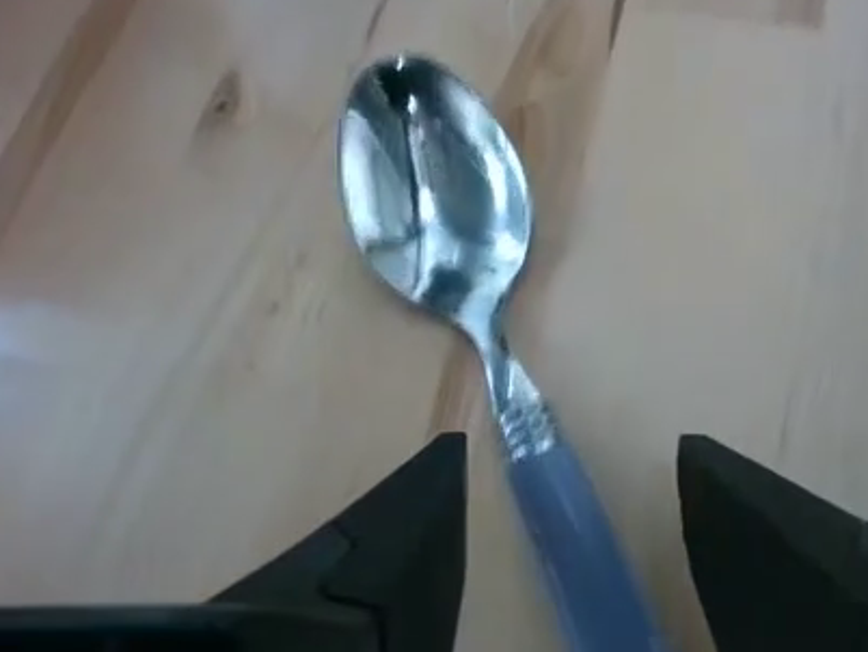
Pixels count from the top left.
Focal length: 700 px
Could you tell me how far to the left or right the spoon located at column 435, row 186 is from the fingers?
left by 25 mm
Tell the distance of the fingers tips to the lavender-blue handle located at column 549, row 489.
9 mm
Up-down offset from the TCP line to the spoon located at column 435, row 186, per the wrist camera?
up by 37 mm
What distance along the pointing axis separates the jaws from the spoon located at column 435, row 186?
38 mm
